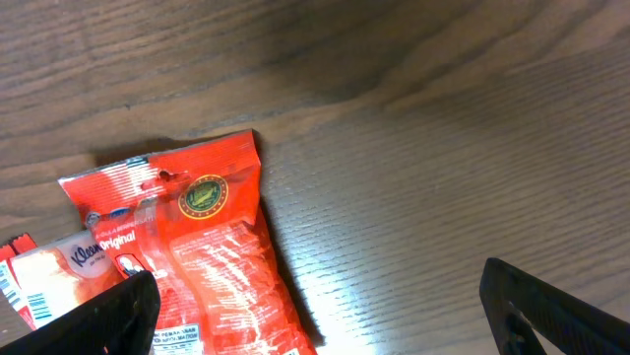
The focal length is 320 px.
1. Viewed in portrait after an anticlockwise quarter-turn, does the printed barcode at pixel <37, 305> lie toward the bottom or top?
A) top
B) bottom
B
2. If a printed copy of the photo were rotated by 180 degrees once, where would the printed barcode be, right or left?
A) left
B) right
B
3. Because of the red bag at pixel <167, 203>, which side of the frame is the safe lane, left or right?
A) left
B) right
B
